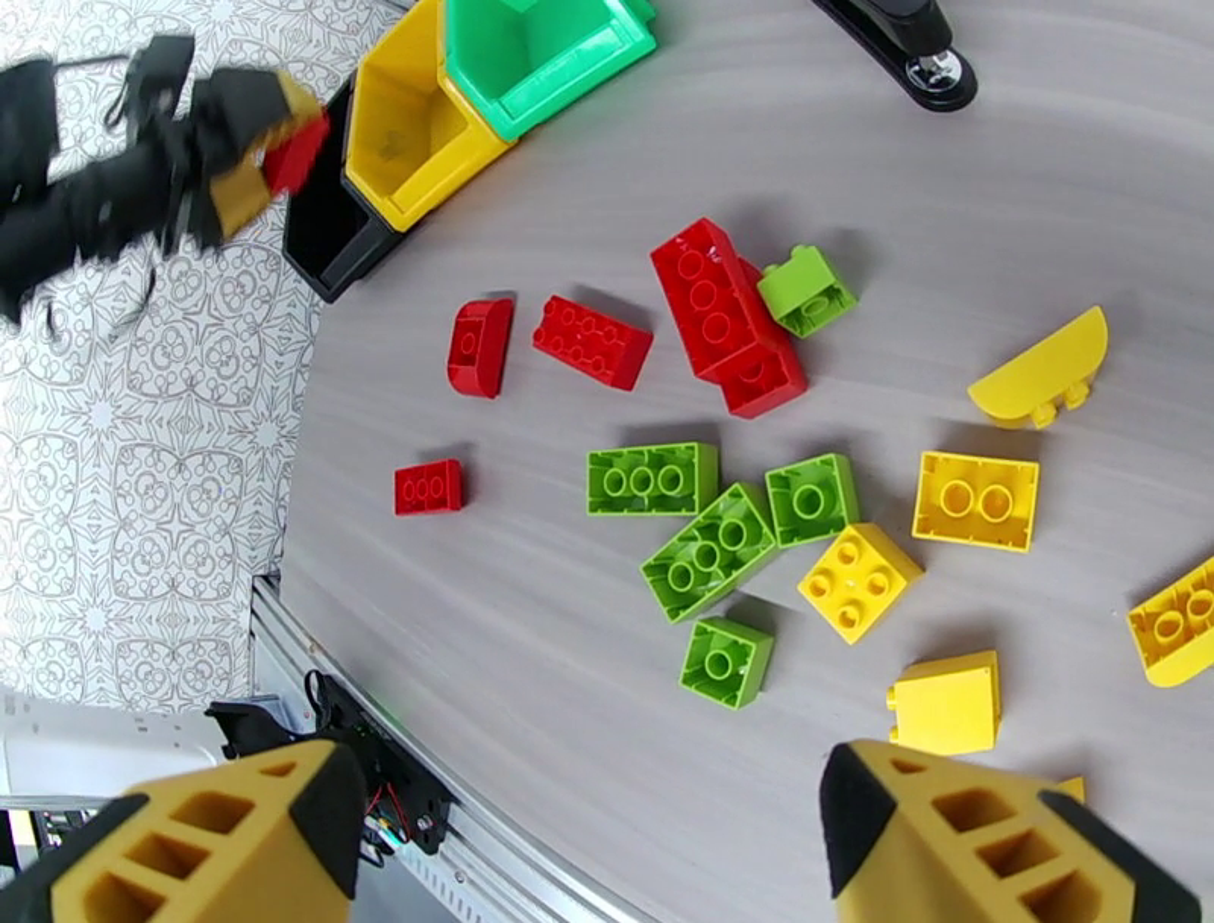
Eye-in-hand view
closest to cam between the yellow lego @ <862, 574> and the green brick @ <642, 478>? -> yellow lego
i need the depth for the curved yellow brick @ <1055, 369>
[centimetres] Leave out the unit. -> 17.6
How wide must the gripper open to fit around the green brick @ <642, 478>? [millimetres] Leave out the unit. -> 32
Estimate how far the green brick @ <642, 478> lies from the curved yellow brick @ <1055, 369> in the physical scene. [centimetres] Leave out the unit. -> 19.1
